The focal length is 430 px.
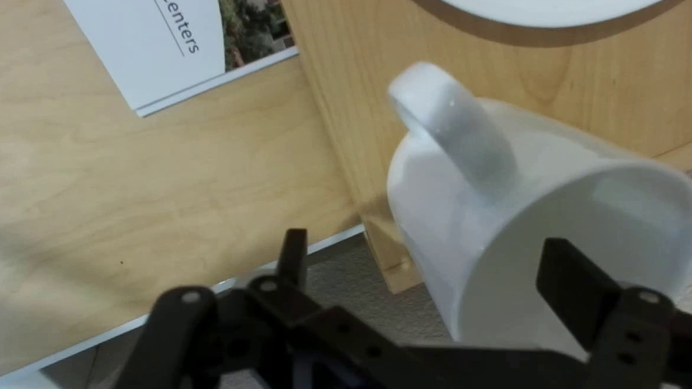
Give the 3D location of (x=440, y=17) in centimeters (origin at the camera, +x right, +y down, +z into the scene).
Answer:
(4.2, -7.9, 19.3)

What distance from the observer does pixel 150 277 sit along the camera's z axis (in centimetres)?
25.5

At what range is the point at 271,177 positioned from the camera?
0.242 meters

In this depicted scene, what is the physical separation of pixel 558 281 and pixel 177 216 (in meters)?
0.192

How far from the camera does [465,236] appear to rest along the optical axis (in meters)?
0.135

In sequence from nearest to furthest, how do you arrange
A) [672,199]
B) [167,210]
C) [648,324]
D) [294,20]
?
[648,324], [672,199], [294,20], [167,210]

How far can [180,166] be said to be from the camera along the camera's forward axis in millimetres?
229

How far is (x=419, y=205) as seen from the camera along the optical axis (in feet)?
0.543

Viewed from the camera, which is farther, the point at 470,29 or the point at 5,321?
the point at 5,321

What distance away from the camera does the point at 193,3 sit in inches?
7.65

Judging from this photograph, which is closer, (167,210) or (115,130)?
(115,130)

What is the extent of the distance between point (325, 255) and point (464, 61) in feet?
0.970

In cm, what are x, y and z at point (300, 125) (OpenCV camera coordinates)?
(-2.4, -3.7, 23.2)

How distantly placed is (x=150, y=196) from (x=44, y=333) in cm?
11.3

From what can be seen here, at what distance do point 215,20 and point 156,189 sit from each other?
0.093 meters

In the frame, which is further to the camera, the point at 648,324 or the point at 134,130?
the point at 134,130

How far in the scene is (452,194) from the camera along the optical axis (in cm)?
14.5

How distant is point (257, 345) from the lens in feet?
0.376

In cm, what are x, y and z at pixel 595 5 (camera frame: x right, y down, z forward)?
(11.0, -8.4, 19.1)

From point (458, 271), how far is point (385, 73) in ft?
0.339

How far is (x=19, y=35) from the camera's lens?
0.621 feet

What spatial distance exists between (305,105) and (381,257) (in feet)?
0.308

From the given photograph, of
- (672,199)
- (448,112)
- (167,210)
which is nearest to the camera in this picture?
(448,112)
